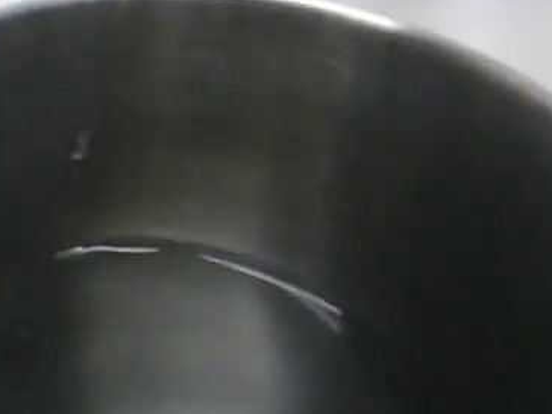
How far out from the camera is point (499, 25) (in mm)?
479

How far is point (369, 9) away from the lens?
0.44 metres

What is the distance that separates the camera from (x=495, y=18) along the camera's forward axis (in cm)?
47.5

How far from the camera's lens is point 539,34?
497mm
